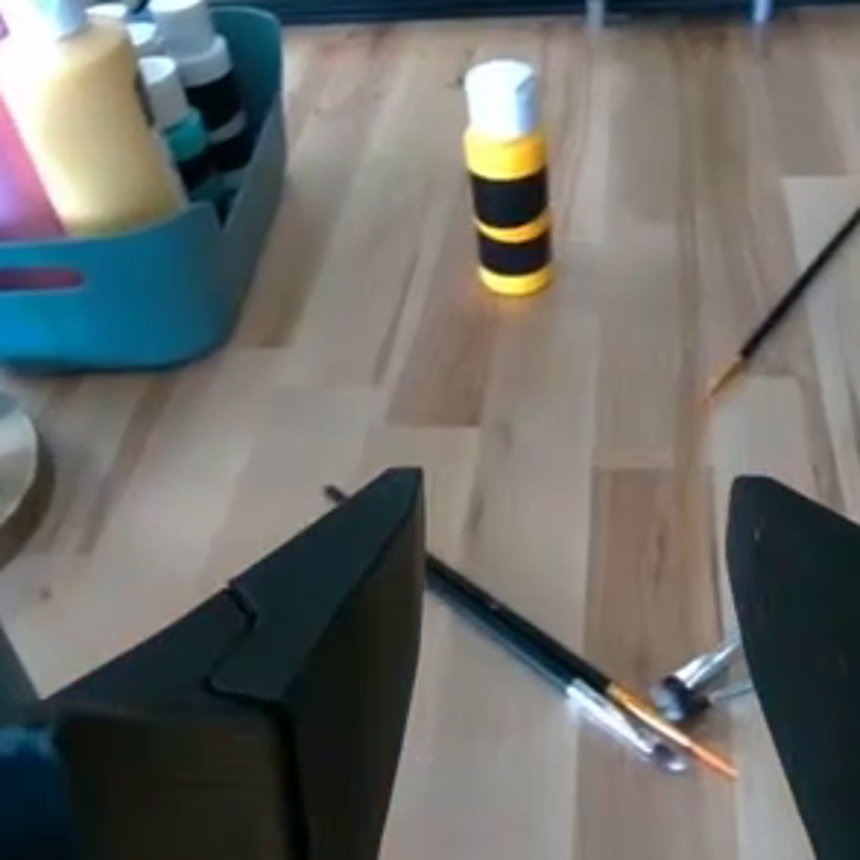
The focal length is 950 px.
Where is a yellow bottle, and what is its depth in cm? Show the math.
Pixel: (65, 68)
Opposite edges: (14, 115), (137, 69)
Size in pixels = √((137 - 14)² + (115 - 69)²) = 131 px
Actual size ≈ 4.7 cm
Distance = focal length × actual size / size in pixels = 950 × 4.7 / 131 = 34.1 cm
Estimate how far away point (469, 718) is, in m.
0.284
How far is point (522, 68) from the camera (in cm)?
37.1
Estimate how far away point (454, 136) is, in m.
0.532
